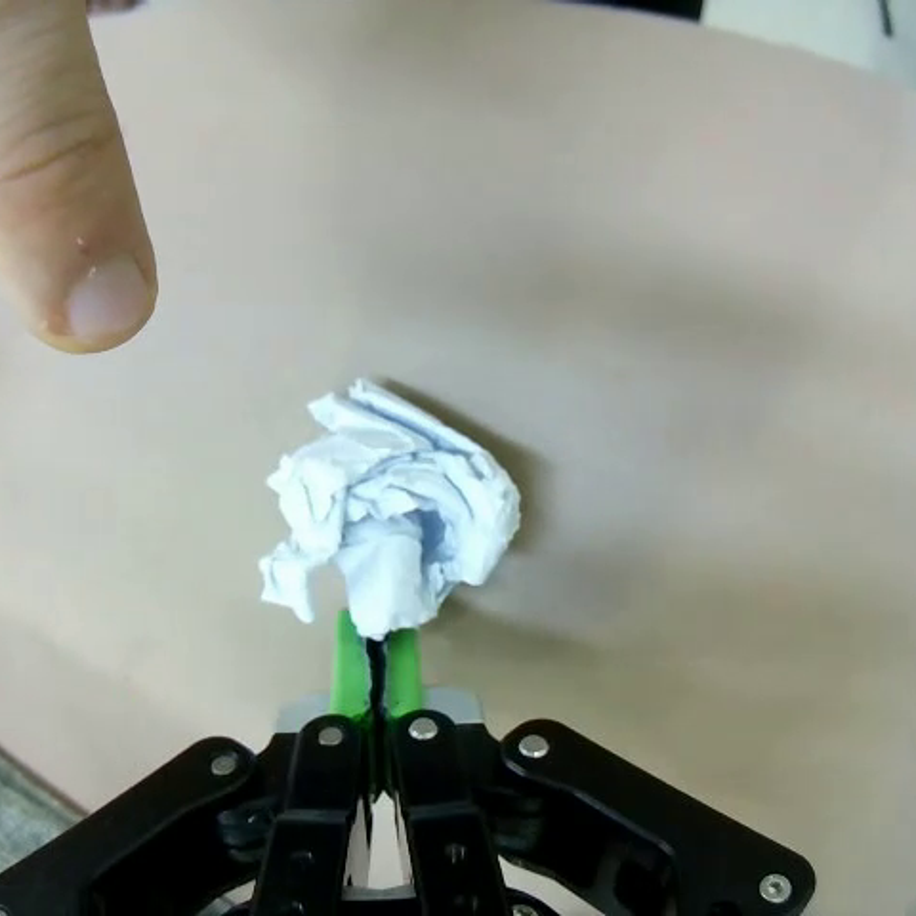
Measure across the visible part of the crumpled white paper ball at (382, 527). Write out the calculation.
Real span ≈ 5.0 cm
Edges: (277, 468), (482, 583)
Apparent span = √((482 - 277)² + (583 - 468)²) = 235 px
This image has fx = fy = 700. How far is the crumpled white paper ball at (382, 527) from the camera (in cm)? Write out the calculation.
Depth = focal length × real span / apparent span = 700 × 5.0 / 235 = 14.9 cm
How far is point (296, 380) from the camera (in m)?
0.176
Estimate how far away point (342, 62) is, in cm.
16.4
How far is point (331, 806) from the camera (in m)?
0.089
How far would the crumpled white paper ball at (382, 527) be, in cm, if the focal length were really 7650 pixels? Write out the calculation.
Depth = focal length × real span / apparent span = 7650 × 5.0 / 235 = 162.8 cm
